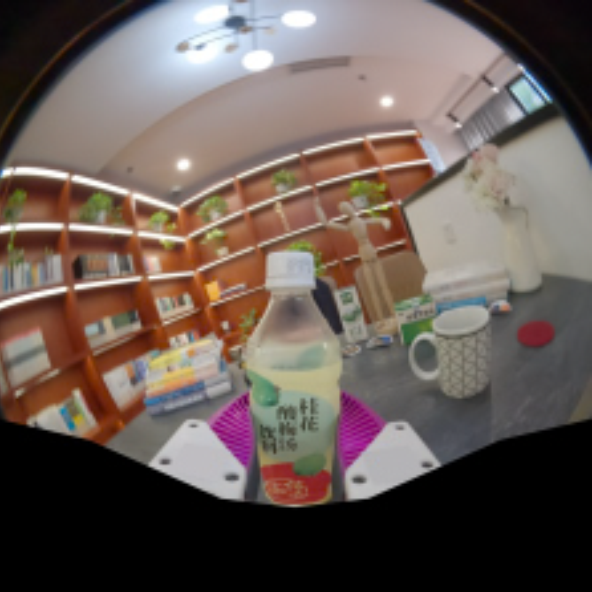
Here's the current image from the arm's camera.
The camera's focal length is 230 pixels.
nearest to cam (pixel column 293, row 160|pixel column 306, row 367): pixel column 306, row 367
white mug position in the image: column 457, row 349
